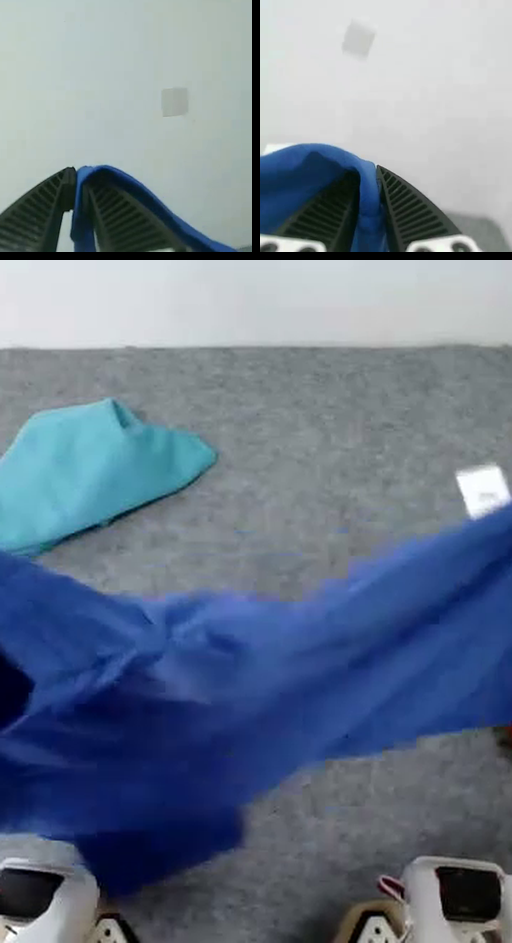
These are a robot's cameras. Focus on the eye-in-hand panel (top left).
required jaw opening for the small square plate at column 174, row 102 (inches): 2.3
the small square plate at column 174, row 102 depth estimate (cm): 59.0
